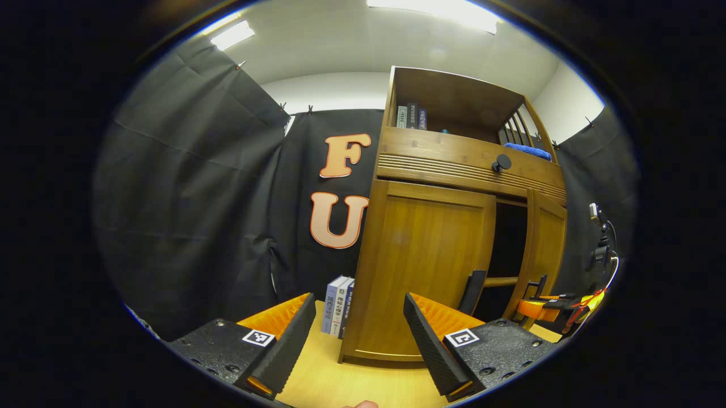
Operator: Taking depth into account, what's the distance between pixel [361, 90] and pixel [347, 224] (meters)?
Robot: 1.38 m
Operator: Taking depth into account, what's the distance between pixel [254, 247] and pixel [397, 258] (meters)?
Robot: 0.84 m
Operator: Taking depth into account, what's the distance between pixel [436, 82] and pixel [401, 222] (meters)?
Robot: 0.67 m
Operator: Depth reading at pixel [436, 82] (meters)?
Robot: 0.53 m
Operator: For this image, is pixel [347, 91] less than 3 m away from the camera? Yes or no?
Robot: yes
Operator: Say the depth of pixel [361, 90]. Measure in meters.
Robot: 1.35 m
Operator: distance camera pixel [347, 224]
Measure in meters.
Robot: 0.90 m
